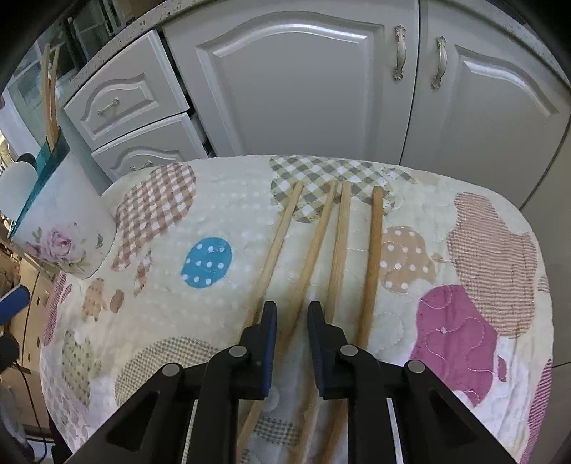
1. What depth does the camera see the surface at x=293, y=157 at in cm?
19.6 cm
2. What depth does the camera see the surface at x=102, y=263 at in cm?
17.7 cm
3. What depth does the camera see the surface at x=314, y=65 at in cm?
26.8 cm
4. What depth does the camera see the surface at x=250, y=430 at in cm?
9.3 cm
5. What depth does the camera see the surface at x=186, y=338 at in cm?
12.7 cm
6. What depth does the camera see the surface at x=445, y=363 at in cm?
9.4 cm
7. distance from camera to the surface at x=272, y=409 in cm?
10.0 cm
